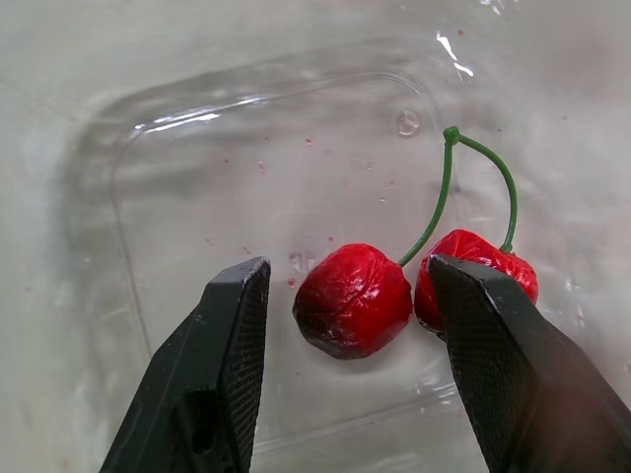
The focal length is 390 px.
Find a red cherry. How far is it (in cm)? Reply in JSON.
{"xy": [353, 301], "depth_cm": 10.0}
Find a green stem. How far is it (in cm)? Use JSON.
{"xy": [452, 135], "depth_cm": 11.9}
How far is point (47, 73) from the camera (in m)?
0.111
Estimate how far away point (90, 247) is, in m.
0.111
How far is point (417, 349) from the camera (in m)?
0.109
